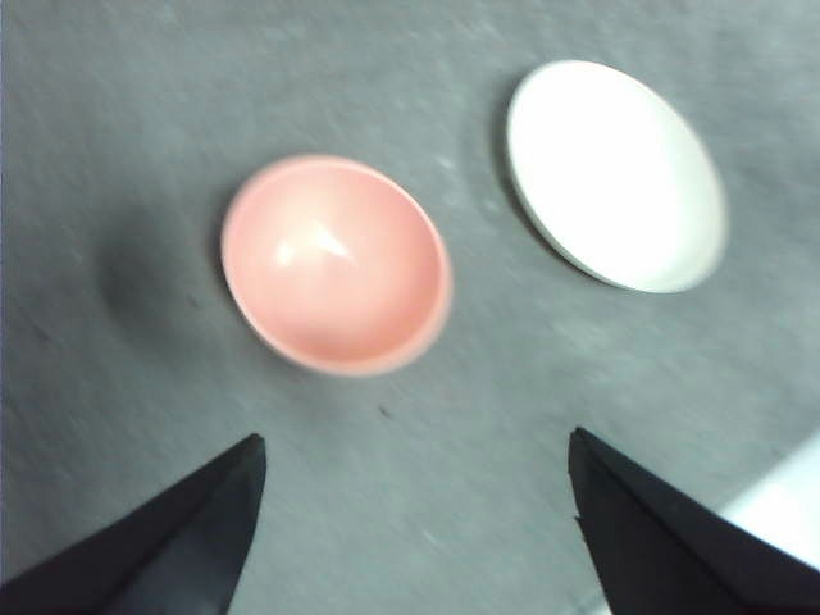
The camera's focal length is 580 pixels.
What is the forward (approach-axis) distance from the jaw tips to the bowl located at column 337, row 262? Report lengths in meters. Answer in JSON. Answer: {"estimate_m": 0.240}
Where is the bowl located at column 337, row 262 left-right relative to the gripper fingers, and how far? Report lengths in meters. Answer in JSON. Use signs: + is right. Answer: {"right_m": -0.052}
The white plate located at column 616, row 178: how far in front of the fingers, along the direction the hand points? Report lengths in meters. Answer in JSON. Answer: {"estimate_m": 0.380}
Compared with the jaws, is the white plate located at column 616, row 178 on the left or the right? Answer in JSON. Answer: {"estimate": "right"}
